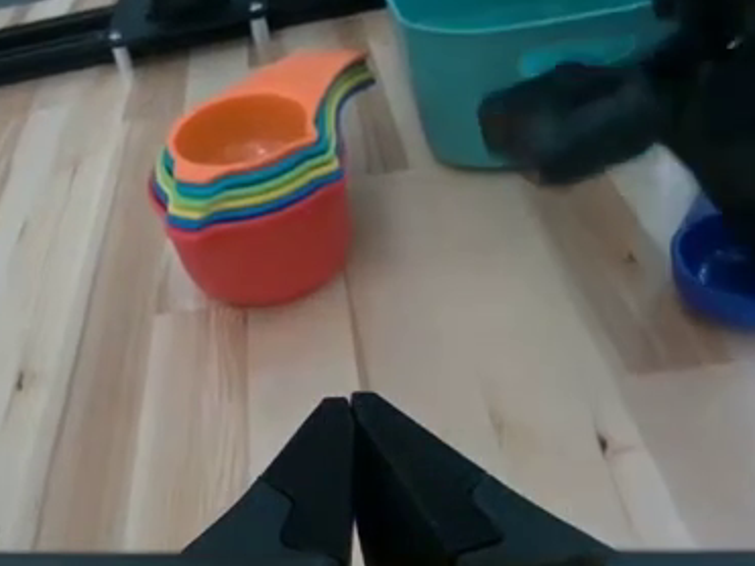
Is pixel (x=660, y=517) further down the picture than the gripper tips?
Yes.

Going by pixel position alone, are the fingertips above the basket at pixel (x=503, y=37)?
No.

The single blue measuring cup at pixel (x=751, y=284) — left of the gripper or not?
No.

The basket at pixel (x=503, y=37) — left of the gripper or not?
No.

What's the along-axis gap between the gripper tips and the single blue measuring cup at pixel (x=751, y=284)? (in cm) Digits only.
12.7

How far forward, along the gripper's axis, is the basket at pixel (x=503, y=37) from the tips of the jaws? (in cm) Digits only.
19.3

